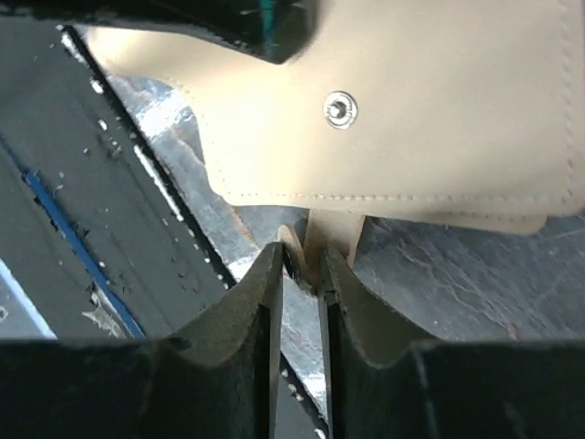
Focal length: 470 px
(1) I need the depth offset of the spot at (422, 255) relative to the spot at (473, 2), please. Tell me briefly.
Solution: Around 4.6 cm deeper.
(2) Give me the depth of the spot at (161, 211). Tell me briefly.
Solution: It's 17.9 cm away.
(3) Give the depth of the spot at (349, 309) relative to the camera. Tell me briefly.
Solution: Somewhere near 9.2 cm.
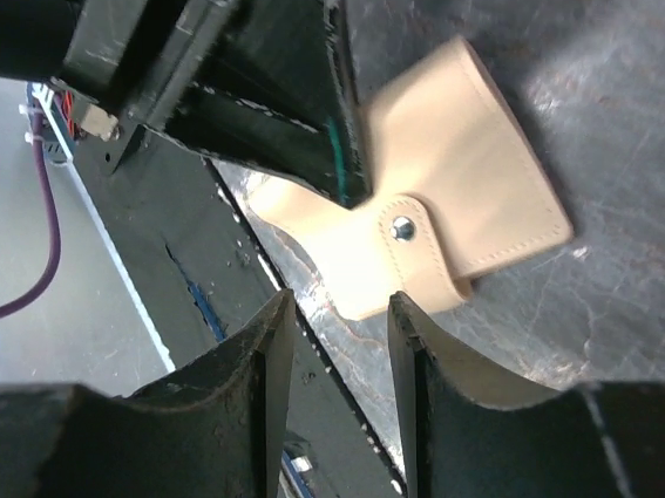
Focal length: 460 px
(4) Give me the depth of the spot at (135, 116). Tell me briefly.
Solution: It's 13.5 cm away.
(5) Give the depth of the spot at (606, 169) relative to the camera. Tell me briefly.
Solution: Somewhere near 14.6 cm.
